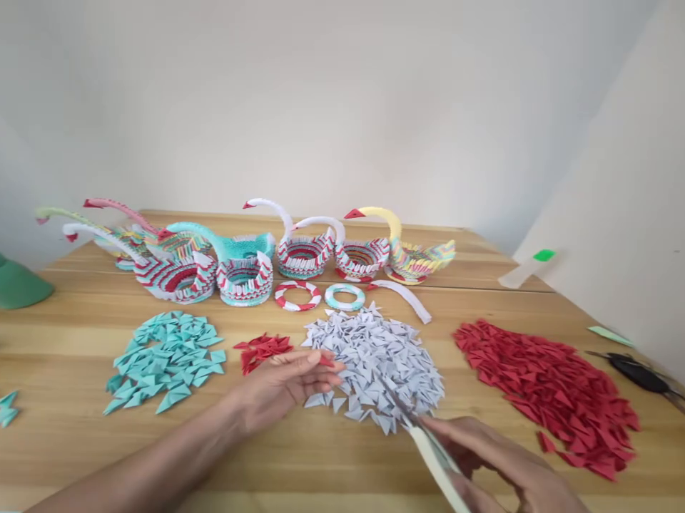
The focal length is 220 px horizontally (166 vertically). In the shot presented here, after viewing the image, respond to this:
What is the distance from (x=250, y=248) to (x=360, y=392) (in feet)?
1.383

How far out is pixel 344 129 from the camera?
0.576 metres

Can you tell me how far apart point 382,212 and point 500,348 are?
0.381 meters

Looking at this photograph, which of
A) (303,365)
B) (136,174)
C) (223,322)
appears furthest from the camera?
(136,174)

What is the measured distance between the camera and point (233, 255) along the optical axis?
0.499 meters

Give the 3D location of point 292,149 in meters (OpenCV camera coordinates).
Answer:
(-0.134, -0.376, 0.575)

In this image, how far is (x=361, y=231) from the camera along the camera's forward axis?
0.704m

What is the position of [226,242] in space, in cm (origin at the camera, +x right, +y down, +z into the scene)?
(-27.5, -4.4, 49.3)

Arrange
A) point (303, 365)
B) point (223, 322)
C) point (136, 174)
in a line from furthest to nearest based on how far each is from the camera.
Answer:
point (136, 174)
point (223, 322)
point (303, 365)

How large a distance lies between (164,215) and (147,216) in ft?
0.168

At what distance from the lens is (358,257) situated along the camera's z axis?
1.885 feet

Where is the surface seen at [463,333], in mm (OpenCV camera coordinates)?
(219, 189, 458)

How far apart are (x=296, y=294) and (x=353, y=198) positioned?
40.4 cm

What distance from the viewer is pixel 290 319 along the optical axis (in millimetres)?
414

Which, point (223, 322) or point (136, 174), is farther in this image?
point (136, 174)

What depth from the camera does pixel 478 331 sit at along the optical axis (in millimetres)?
470

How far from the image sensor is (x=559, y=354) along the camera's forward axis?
428mm

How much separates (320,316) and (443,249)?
34.6 centimetres

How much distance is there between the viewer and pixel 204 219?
0.705 metres

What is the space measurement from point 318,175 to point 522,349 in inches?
25.80

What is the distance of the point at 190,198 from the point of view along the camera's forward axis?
623 mm

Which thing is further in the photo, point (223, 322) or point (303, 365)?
point (223, 322)

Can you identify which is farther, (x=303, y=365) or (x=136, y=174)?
(x=136, y=174)
